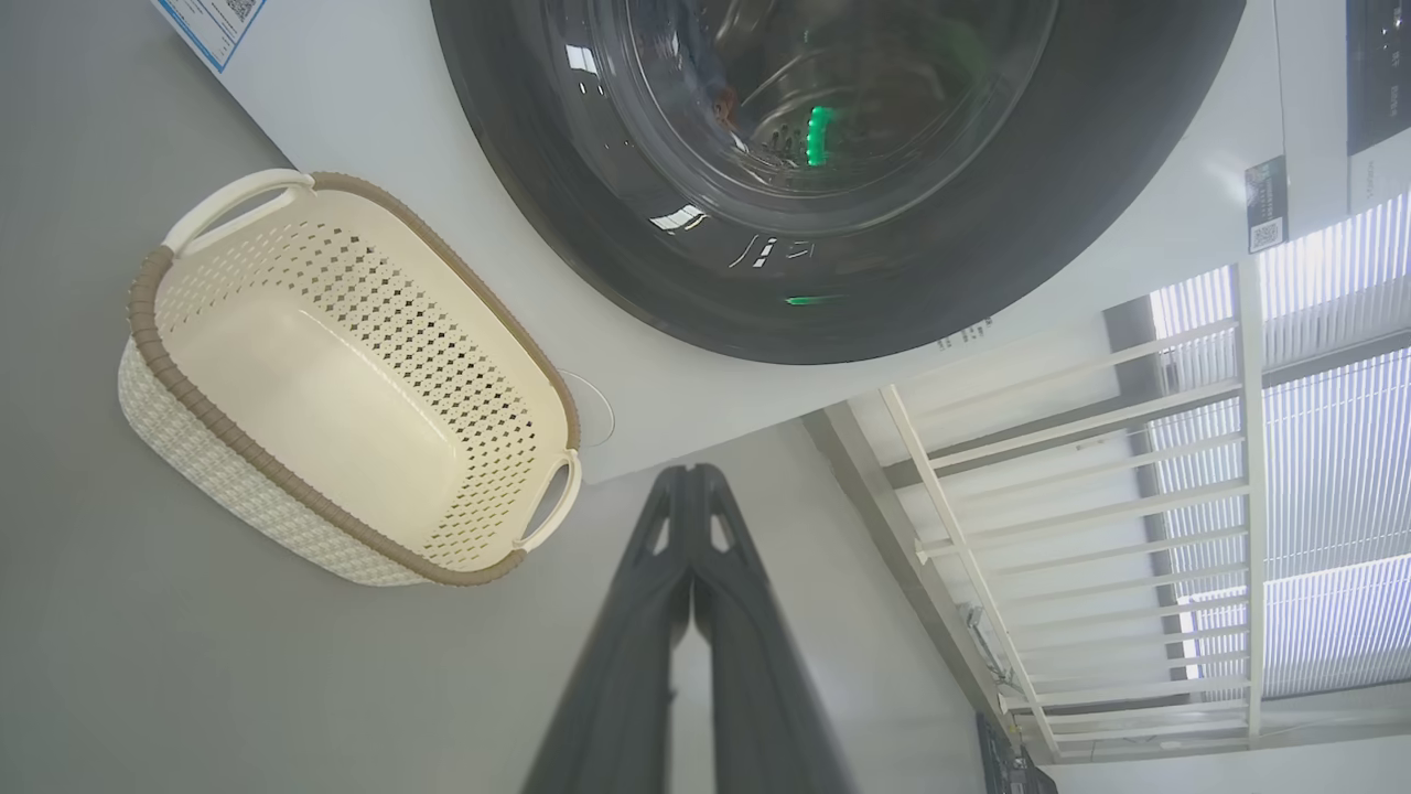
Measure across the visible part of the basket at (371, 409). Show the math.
Real size ≈ 28.5 cm
Edge pixels: (170, 229), (529, 550)
Size in pixels = √((529 - 170)² + (550 - 229)²) = 482 px
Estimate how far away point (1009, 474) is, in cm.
159.6
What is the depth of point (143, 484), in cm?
32.7
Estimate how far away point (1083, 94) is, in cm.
30.3
